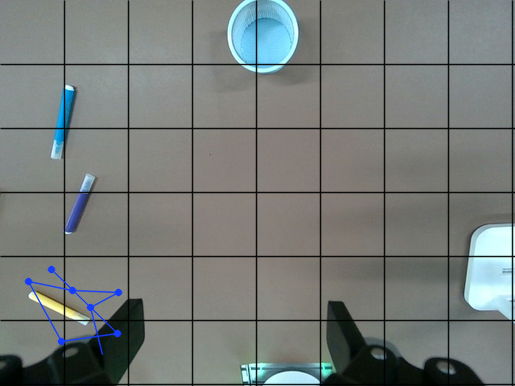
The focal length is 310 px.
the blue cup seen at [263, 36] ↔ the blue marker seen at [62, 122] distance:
0.37 meters.
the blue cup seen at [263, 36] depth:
0.48 meters.
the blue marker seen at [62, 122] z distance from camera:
0.54 meters.
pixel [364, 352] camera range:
0.11 meters.
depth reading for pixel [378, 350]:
0.10 meters.
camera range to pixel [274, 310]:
0.63 meters.
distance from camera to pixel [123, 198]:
0.58 meters.
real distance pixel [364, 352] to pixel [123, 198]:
0.56 meters.
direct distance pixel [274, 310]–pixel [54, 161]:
0.51 meters.
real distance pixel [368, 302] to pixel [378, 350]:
0.56 meters.
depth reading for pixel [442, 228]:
0.55 meters.
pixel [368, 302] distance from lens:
0.61 meters.
